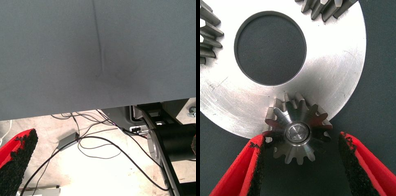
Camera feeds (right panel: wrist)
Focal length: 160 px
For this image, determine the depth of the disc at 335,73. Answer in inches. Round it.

around 5 inches

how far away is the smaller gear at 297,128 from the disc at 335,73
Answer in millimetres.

around 55 millimetres

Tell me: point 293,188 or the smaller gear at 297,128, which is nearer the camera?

the smaller gear at 297,128

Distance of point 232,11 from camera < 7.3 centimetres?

no

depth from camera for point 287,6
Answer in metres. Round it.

around 0.11 metres

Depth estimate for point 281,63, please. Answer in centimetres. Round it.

around 12 centimetres

